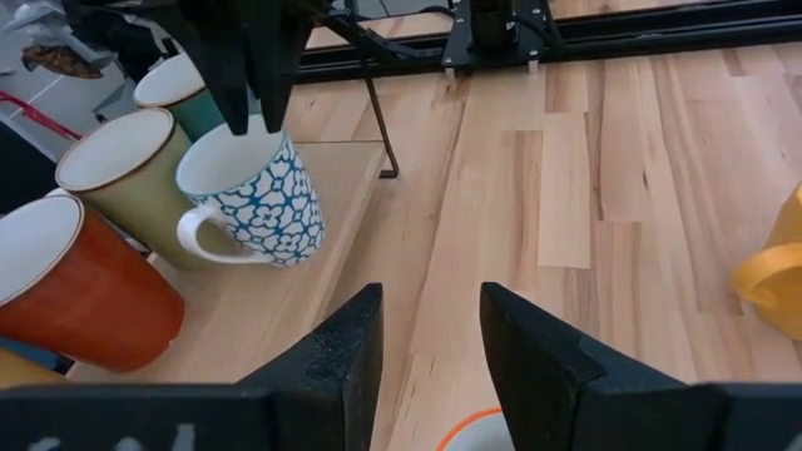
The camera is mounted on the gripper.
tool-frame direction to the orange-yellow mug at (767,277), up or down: Down
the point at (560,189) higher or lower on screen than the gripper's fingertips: Higher
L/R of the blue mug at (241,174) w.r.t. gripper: Left
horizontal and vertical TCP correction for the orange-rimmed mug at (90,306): Left: 8 inches; down: 3 inches
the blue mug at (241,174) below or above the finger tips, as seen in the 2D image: Above
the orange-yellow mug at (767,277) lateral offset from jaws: Right: 8 inches
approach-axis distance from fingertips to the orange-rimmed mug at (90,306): 5 inches
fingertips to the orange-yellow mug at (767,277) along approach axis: 4 inches
